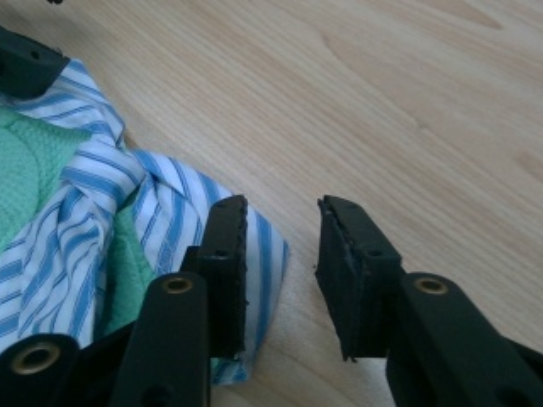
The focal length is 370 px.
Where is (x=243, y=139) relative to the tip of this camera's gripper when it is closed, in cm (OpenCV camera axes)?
(-1.4, -3.3, 2.9)

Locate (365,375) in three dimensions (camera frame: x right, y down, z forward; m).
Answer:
(0.028, 0.051, 0.111)

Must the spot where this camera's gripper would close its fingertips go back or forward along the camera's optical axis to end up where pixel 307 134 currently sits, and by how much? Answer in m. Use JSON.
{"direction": "forward", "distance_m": 0.029}

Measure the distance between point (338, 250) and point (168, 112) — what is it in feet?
0.315

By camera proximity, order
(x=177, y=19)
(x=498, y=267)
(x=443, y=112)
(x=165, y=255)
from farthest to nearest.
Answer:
1. (x=177, y=19)
2. (x=443, y=112)
3. (x=498, y=267)
4. (x=165, y=255)

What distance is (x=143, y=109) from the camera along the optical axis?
0.148 m

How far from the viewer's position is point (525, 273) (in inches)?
4.79

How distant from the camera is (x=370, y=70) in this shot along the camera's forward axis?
0.502 feet

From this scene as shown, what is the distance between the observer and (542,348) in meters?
0.114

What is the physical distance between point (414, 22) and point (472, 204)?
85 mm

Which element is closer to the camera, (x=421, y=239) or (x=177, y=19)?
(x=421, y=239)

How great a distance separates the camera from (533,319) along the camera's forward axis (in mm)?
117

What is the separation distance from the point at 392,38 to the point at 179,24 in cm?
9.4

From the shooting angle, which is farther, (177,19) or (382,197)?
(177,19)

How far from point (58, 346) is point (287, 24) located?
15.3 cm

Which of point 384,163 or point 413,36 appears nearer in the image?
point 384,163

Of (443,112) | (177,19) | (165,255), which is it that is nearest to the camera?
(165,255)

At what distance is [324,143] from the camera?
0.141 meters

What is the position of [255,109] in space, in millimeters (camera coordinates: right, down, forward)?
(-7, -38, 147)

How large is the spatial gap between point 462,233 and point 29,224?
14.5cm

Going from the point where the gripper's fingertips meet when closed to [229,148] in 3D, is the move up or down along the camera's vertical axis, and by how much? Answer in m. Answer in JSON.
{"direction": "up", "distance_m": 0.030}

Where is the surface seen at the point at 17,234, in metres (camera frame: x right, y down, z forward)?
(-0.084, 0.010, 0.117)

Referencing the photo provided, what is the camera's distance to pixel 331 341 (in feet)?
0.376

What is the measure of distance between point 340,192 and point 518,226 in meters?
0.060

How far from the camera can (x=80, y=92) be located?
13.5 centimetres

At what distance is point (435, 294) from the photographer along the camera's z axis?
2.69 inches

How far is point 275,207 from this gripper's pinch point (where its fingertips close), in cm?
2.0
